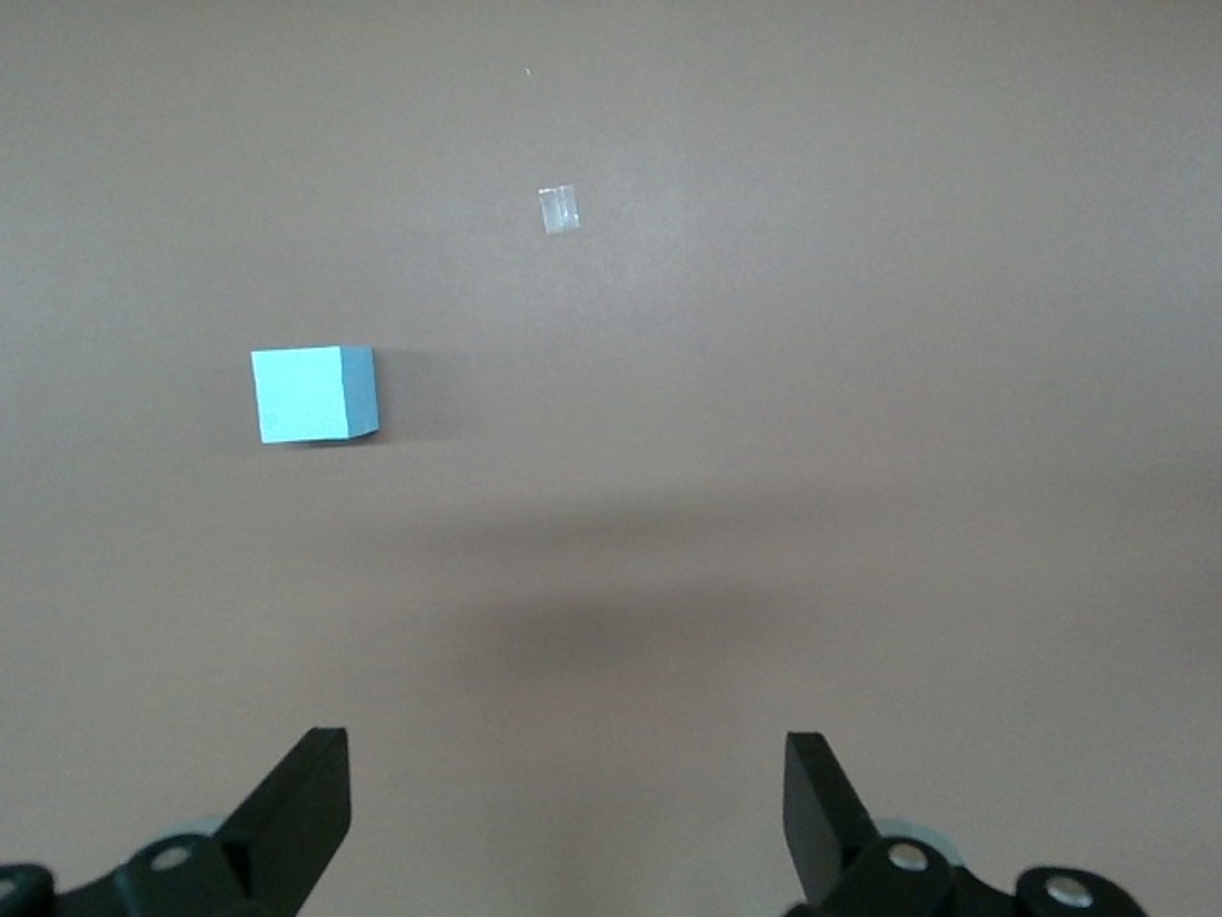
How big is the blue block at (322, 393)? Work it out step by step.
True size ≈ 7.8 cm
Endpoints: (256, 398), (375, 390)
Size in pixels = √((375 − 256)² + (398 − 390)²) = 119 px
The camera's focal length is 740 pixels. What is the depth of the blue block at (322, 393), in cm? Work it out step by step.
Distance from the camera = focal length × true size ÷ size in pixels = 740 × 7.8 ÷ 119 = 48.5 cm
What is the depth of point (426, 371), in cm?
53.8
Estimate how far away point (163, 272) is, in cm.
52.7
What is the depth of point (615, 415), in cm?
54.2
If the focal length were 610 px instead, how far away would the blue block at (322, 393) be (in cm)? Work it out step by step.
Distance from the camera = focal length × true size ÷ size in pixels = 610 × 7.8 ÷ 119 = 40.0 cm
